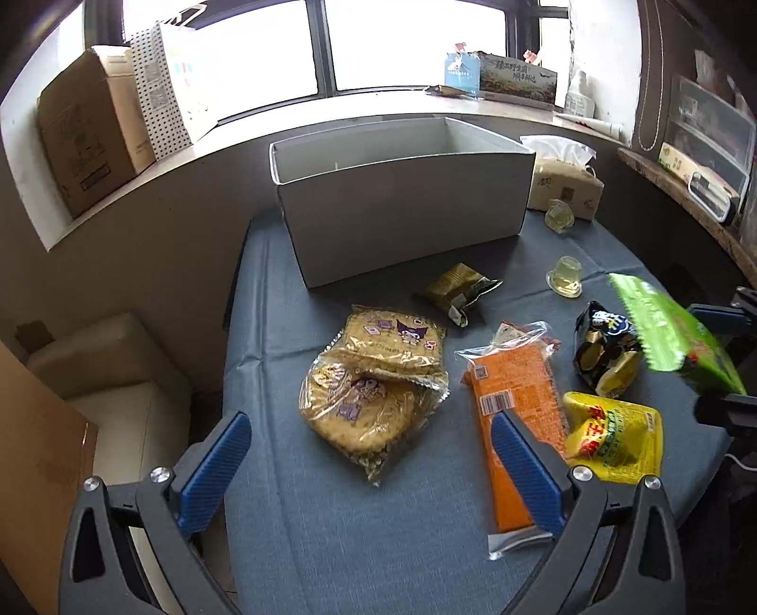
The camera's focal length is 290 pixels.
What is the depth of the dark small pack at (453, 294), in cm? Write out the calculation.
Real size ≈ 4.9 cm
Edge pixels: (440, 311), (474, 269)
Apparent size = √((474 - 440)² + (311 - 269)²) = 54 px
Depth = focal length × real size / apparent size = 290 × 4.9 / 54 = 26.3 cm
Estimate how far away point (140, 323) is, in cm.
53.8
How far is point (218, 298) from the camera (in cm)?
55.7
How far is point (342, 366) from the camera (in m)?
0.207
